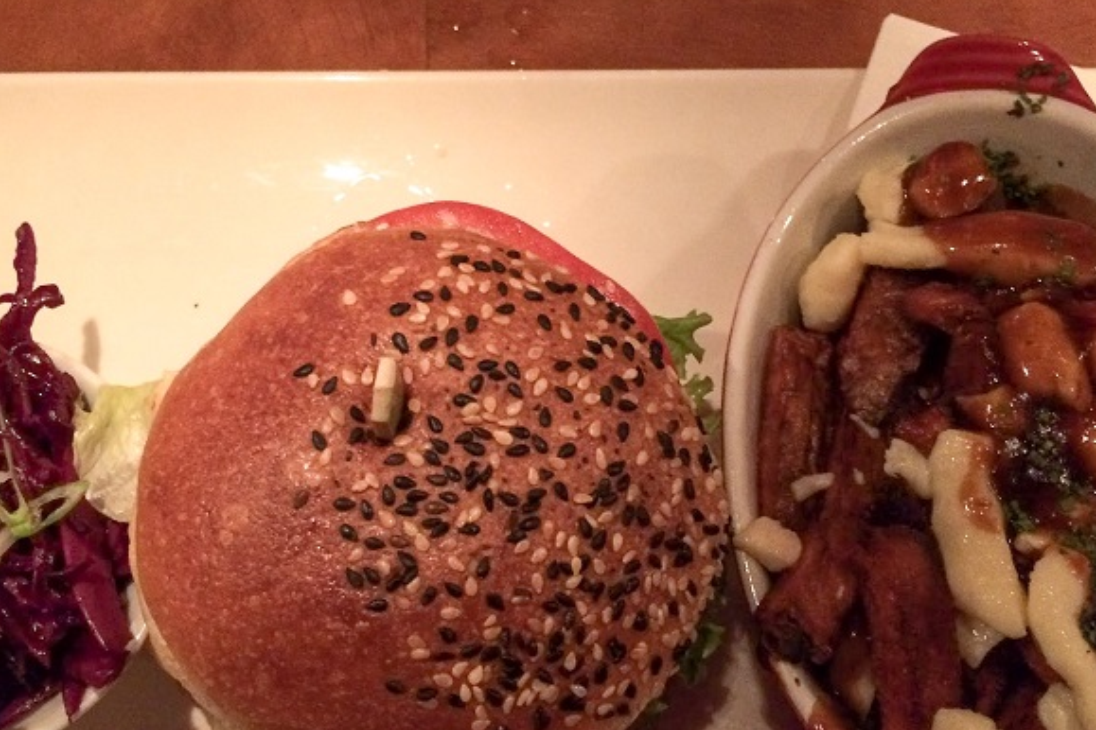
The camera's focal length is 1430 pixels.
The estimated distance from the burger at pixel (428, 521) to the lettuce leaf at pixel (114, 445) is 9.4cm.
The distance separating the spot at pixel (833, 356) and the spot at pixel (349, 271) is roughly 9.8cm.
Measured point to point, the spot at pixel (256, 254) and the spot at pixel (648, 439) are 14.0cm apart.
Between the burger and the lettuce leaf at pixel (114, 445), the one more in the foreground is the burger.
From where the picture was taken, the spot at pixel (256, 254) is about 36.7cm away.
